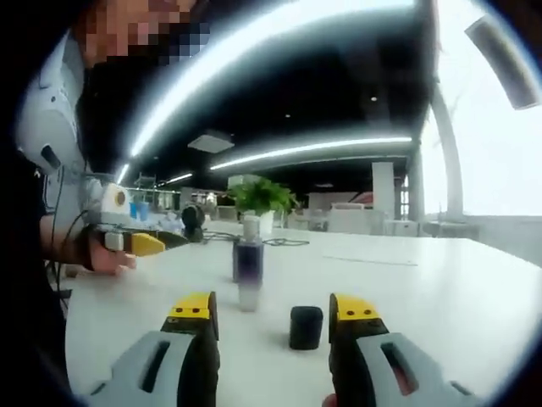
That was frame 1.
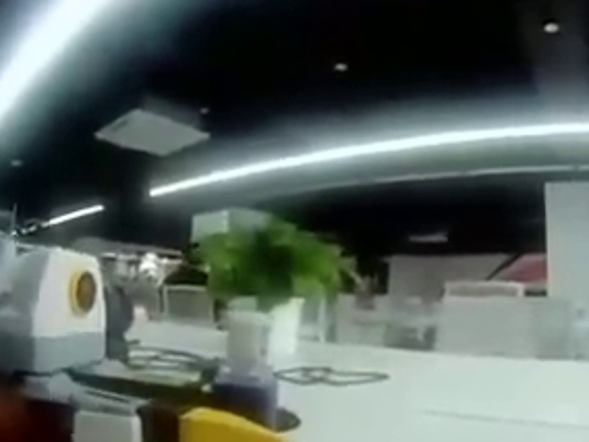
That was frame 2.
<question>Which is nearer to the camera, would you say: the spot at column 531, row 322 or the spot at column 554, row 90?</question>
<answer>the spot at column 531, row 322</answer>
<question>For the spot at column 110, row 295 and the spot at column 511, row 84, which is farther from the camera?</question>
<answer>the spot at column 511, row 84</answer>
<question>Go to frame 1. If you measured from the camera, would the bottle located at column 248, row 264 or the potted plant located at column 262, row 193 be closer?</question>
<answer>the bottle</answer>
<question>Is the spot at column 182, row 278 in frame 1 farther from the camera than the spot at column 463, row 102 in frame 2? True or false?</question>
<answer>false</answer>
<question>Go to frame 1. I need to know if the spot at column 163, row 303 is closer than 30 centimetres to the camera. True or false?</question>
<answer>true</answer>
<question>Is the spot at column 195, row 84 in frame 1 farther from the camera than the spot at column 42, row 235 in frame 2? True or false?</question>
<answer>false</answer>
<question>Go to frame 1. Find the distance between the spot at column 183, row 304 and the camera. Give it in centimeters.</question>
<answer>roughly 7.8 centimetres</answer>
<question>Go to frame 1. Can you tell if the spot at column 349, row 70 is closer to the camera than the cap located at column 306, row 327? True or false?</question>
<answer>false</answer>
